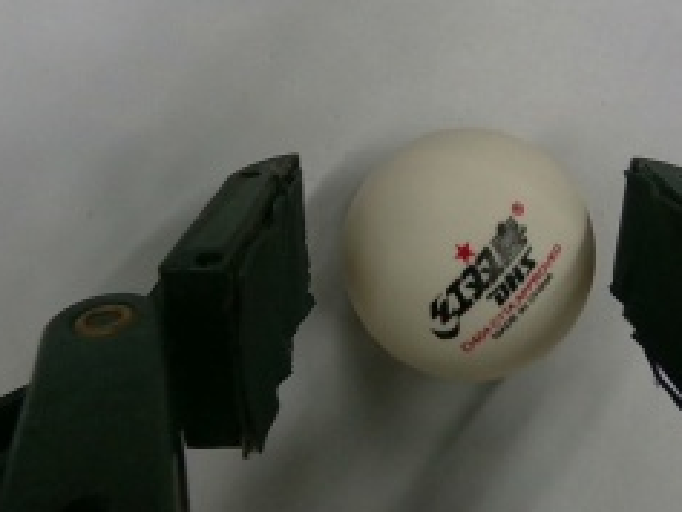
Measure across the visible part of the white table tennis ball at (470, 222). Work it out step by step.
True size ≈ 3.6 cm
Opposite edges: (470, 130), (470, 378)
Size in the image = 378 - 130 = 248 px
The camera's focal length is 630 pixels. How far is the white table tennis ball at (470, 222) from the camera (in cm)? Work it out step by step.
Distance = focal length · true size / size in the image = 630 · 3.6 / 248 = 9.1 cm
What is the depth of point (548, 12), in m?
0.134
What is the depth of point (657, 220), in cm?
8.5
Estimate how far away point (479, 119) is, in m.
0.128
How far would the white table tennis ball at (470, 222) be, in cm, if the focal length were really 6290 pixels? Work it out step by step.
Distance = focal length · true size / size in the image = 6290 · 3.6 / 248 = 91.3 cm
